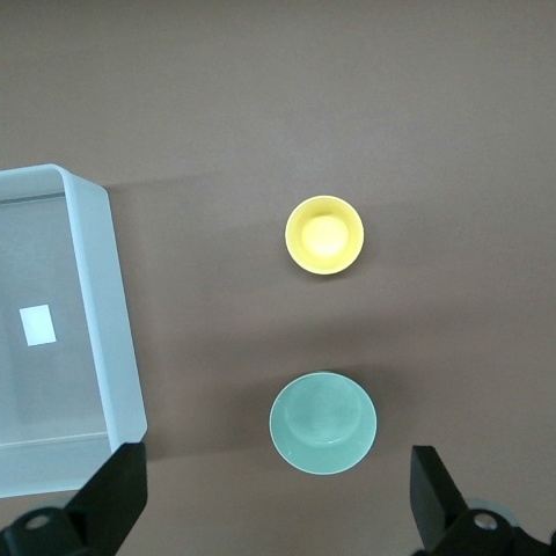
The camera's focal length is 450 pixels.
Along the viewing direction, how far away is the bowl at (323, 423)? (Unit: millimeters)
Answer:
Somewhere near 554 mm.
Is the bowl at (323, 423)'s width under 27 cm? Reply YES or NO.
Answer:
YES
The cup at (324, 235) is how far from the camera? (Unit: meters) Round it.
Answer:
0.52 m or so.
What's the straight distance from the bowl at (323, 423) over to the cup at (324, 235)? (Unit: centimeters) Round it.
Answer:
Approximately 23 cm.
